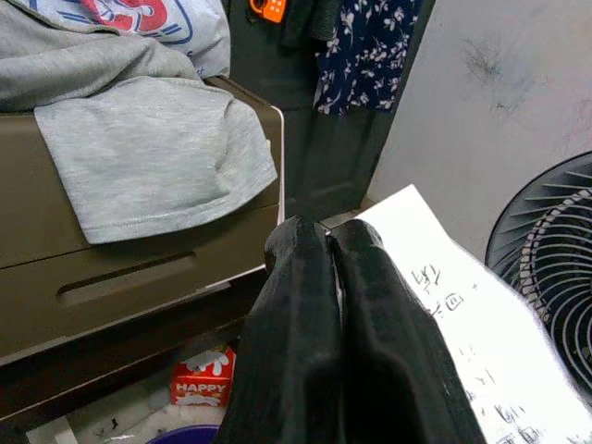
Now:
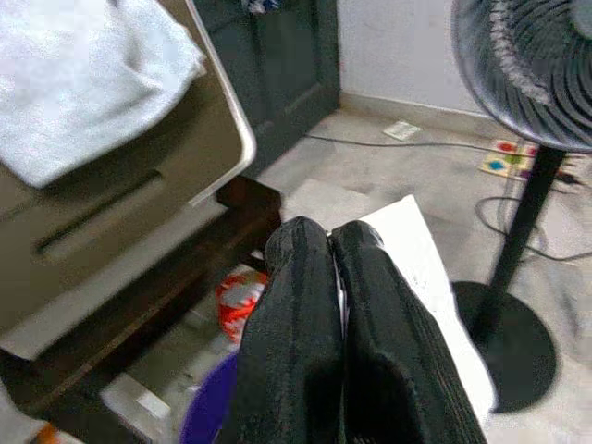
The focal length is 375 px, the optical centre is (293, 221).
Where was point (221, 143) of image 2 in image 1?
[256, 244]
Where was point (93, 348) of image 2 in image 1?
[53, 387]
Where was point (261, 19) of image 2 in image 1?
[322, 119]
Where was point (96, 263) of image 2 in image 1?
[102, 316]
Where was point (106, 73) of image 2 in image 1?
[194, 168]
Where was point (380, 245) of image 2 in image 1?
on the gripper
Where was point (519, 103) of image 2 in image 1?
hidden
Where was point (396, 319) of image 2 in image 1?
on the gripper
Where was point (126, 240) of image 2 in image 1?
[137, 303]
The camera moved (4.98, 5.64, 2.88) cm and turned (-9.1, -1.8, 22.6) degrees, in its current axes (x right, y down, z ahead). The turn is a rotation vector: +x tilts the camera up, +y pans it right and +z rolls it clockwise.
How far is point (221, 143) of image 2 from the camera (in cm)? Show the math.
In image 1: (256, 244)
Lens distortion: small
Corrected for the turn = (256, 244) rotated by (9.1, 1.8, -22.6) degrees = (268, 196)
Disparity in y = 196 - 143 = 53 px
Pixels from centre = 196 - 221 = -25 px
Depth = (focal length * move down - pixels from centre * move ahead) / disparity = (375 * 5.64 - (-25) * 2.88) / 53 = (2115 - (-72)) / 53 = 2187 / 53 = 41.3 cm
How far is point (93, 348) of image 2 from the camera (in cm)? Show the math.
In image 1: (53, 387)
Lens distortion: small
Corrected for the turn = (53, 387) rotated by (9.1, 1.8, -22.6) degrees = (149, 388)
Disparity in x = 149 - 93 = 56 px
Pixels from centre = 149 - 293 = -144 px
Depth = (focal length * move right - pixels from centre * move ahead) / disparity = (375 * 4.98 - (-144) * 2.88) / 56 = (1867.5 - (-414.72)) / 56 = 2282.22 / 56 = 40.8 cm
